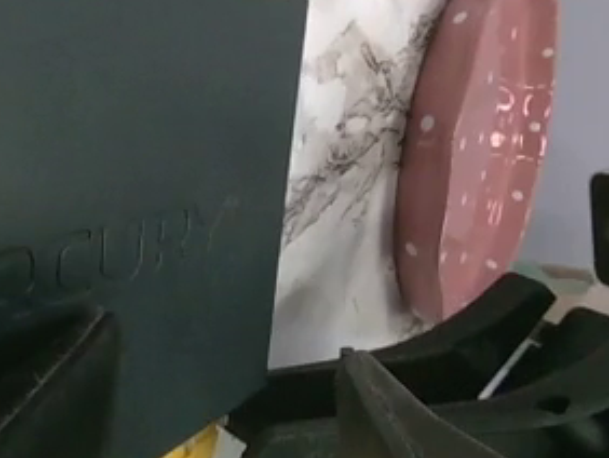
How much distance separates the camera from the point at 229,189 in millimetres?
183

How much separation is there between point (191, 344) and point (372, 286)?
0.187 meters

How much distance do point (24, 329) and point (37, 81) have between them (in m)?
0.039

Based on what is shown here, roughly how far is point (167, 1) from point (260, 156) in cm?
5.1

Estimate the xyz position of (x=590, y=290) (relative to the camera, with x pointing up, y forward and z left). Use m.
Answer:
(-0.021, 0.298, -0.098)

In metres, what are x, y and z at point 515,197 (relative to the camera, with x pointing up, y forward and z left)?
(0.018, 0.502, -0.122)

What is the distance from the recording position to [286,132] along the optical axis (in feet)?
0.660

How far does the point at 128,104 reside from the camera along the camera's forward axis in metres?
0.144

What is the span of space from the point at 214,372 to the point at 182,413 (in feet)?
0.045

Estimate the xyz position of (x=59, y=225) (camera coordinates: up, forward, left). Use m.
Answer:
(0.001, 0.134, 0.040)

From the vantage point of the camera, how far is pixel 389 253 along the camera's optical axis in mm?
371

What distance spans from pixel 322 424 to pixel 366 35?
0.146 meters

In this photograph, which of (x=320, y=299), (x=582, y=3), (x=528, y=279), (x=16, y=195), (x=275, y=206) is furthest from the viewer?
(x=582, y=3)

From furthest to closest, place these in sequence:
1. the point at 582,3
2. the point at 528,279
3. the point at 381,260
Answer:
the point at 582,3, the point at 381,260, the point at 528,279

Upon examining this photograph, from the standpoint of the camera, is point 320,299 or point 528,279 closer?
point 528,279

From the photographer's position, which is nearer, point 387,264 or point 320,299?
point 320,299

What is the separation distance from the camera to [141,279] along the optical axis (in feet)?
0.519

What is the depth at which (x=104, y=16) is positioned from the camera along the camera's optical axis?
135 mm

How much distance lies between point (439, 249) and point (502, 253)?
0.150m

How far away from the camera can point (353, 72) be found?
0.293m

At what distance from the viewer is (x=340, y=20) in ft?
0.903

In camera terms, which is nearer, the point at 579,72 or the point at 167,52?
the point at 167,52

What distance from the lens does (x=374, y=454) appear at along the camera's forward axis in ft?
0.350
